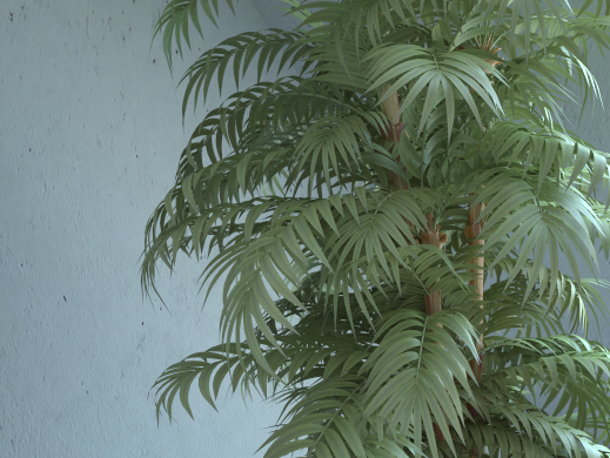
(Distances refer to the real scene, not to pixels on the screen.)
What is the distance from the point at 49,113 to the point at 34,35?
0.17 metres

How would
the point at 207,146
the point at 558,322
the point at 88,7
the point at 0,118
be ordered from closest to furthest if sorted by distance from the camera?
the point at 207,146 < the point at 558,322 < the point at 0,118 < the point at 88,7

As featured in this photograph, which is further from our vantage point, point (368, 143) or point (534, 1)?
point (368, 143)

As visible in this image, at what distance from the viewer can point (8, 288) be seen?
2.32m

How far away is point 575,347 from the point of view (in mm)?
1626

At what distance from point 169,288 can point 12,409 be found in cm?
49

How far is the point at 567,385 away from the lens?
1.73m

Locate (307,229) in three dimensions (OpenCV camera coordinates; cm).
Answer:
(0, 0, 132)

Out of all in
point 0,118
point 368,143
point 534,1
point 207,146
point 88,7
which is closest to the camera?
point 534,1

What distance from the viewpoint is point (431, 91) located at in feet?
3.97

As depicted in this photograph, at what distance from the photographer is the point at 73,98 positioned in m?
2.45

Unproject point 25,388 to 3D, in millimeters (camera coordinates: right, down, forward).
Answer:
(-621, 355, 2332)

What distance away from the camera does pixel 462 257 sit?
1632 millimetres

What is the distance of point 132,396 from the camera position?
2.51 m

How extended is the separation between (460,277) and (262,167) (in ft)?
1.16

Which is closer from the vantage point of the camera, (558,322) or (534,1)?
(534,1)

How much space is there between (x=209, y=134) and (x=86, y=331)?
3.00 ft

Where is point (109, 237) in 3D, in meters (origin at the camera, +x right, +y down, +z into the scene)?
(-0.46, 0.02, 2.49)

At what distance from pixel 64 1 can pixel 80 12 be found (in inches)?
1.7

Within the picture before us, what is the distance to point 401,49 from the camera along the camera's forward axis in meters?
1.29

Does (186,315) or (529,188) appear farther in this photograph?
(186,315)

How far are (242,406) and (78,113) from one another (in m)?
0.85

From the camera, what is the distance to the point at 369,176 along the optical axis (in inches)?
61.8
